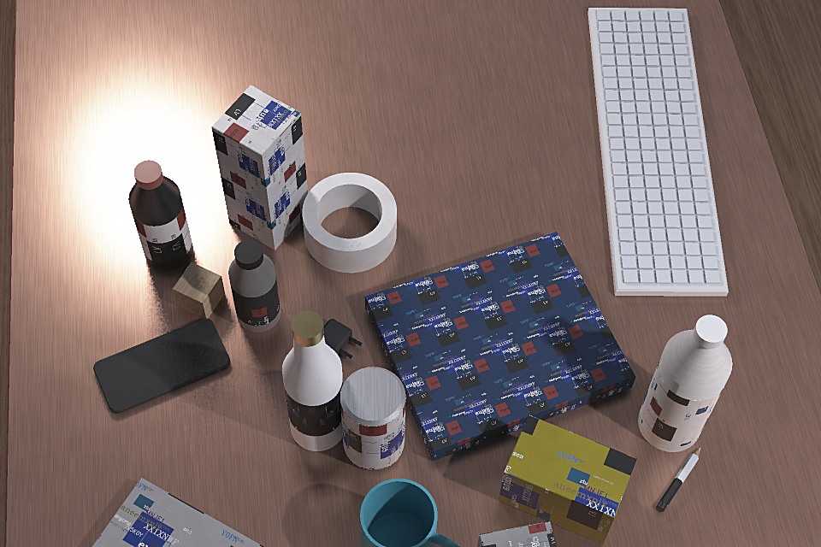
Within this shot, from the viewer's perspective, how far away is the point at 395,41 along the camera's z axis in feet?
5.630

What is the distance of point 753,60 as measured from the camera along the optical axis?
2.547 meters

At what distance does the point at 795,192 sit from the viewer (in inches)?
94.00

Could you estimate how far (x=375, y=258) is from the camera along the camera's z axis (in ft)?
4.997

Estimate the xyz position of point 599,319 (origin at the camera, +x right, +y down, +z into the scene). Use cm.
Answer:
(21.2, 5.1, 147.5)

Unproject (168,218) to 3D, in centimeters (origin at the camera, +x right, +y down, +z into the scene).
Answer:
(-26.6, -6.1, 144.6)

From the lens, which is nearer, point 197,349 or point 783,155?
point 197,349

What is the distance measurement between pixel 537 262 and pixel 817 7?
139.3 cm

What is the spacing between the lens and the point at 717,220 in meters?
1.566

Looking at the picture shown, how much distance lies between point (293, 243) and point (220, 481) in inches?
12.12

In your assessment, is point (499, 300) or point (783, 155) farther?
point (783, 155)

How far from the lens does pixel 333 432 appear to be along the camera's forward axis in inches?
54.77

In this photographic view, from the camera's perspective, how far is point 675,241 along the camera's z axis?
1.545 metres

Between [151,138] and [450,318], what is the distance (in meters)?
0.454

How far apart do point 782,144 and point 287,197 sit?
126.7cm

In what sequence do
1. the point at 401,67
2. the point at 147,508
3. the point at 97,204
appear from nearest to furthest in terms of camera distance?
the point at 147,508, the point at 97,204, the point at 401,67

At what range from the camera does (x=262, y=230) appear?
1.526 metres

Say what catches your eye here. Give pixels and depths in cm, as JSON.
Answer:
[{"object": "box", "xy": [497, 344], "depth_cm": 145.6}]
